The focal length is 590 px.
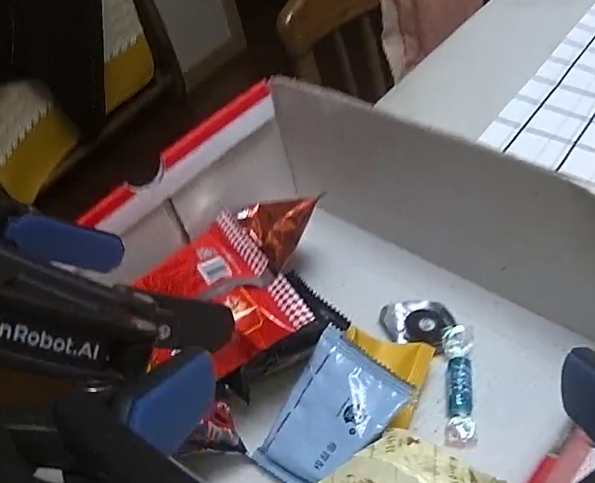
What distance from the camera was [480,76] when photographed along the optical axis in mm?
515

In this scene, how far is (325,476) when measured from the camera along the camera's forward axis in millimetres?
273

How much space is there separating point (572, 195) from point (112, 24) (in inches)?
66.78

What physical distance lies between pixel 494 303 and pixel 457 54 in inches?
12.28

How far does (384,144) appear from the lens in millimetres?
338

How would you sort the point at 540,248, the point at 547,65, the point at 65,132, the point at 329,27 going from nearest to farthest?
the point at 540,248, the point at 547,65, the point at 329,27, the point at 65,132

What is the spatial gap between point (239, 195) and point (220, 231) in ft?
0.209

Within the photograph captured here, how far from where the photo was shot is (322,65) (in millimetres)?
765

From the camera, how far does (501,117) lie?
46.4 cm

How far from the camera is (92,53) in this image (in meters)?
1.573

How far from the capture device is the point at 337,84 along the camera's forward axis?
31.02 inches

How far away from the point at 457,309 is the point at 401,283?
4.2 cm

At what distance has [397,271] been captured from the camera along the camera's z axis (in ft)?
1.241

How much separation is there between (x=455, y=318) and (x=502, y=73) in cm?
28.2

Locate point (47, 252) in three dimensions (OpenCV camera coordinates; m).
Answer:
(-0.111, 0.005, 0.243)

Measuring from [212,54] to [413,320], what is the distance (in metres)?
1.994

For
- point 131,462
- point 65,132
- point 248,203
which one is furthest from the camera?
point 65,132

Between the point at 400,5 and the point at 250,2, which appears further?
the point at 250,2

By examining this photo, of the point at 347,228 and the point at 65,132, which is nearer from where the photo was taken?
the point at 347,228

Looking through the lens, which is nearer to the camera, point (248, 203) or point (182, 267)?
point (182, 267)

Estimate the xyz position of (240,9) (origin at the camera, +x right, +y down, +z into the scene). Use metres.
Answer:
(-0.290, -1.068, 2.588)

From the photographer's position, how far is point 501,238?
312 millimetres

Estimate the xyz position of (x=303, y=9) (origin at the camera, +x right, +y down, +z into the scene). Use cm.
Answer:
(0.2, -28.6, 68.9)
